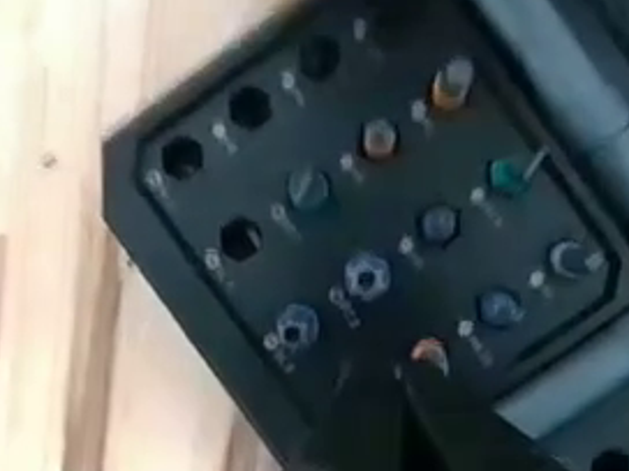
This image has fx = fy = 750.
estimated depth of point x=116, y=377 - 6.0 inches
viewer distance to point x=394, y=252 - 5.2 inches
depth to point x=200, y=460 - 5.9 inches
